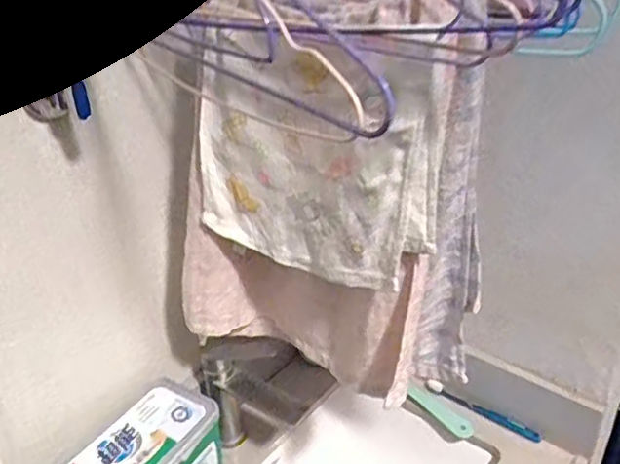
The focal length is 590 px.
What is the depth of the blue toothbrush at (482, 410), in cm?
95.5
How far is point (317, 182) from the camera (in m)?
0.566
